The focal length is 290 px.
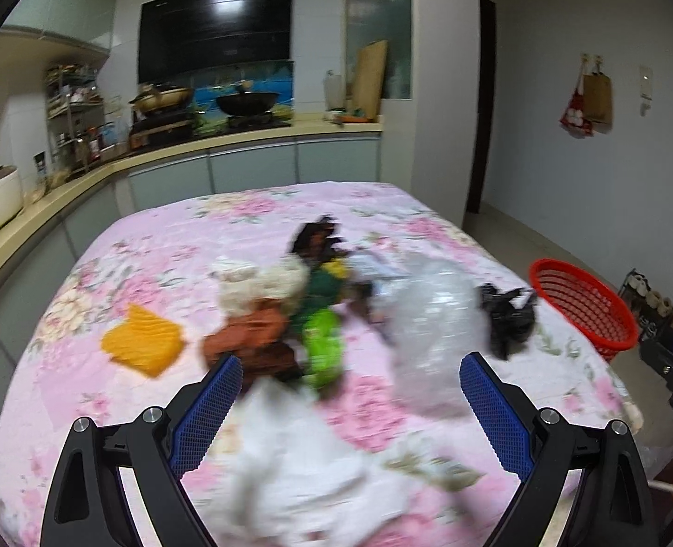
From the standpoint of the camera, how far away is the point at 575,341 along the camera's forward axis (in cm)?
21.1

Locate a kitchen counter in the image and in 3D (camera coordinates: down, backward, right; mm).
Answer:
(163, 156), at (-464, -921, -690)

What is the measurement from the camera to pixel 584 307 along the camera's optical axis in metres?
0.354

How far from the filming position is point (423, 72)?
2.677ft

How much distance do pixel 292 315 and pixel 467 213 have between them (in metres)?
2.455

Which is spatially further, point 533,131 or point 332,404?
point 533,131

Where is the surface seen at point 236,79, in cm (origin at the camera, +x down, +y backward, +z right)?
(-108.6, -126.9, -57.0)

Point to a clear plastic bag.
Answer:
[433,324]

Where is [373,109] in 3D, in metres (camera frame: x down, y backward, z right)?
(-0.732, -1.122, 0.160)

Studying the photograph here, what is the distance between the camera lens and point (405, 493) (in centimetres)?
12.6

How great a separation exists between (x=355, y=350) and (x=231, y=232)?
0.283 m

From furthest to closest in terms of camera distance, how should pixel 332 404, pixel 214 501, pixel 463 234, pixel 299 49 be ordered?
pixel 299 49
pixel 463 234
pixel 332 404
pixel 214 501

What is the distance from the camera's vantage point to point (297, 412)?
6.59 inches

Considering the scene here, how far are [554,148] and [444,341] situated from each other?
220.7 centimetres

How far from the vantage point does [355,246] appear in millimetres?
373

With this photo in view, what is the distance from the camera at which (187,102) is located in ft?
3.500

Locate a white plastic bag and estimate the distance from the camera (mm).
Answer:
(312, 473), 132 mm

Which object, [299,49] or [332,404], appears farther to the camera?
[299,49]

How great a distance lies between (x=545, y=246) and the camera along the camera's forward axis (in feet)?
5.825

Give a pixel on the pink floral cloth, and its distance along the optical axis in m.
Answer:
[117, 403], 0.166 m

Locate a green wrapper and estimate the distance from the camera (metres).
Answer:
[321, 342], 0.181 metres

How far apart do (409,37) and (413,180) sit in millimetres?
595

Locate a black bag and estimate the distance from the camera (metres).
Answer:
(508, 317), 0.201 metres
